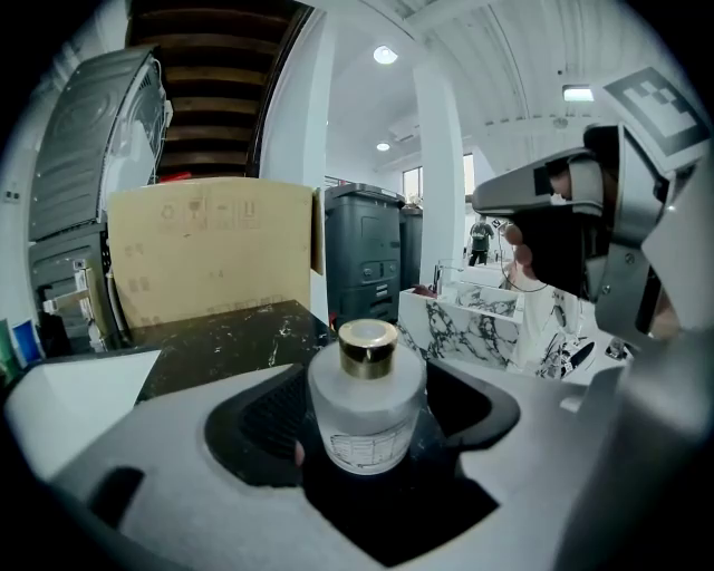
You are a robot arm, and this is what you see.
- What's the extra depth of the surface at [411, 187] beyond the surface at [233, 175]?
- Approximately 4960 mm.
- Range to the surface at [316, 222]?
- Approximately 459 mm.
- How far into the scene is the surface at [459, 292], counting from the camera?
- I'd say 855 mm.
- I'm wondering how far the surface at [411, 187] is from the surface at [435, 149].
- It's about 6490 mm.
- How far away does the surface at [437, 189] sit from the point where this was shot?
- Depth: 962 mm.
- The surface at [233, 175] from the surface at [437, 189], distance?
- Around 2032 mm.
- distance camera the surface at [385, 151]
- About 5577 mm.
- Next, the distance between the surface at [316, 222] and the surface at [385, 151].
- I'd say 7271 mm.
